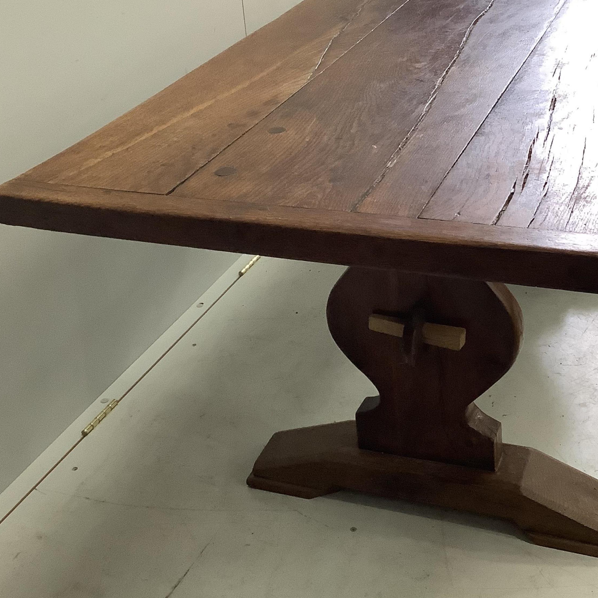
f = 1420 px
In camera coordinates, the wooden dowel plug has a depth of 6.8 ft.
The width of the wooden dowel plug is 0.1 ft.
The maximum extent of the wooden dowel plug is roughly 0.5 ft.
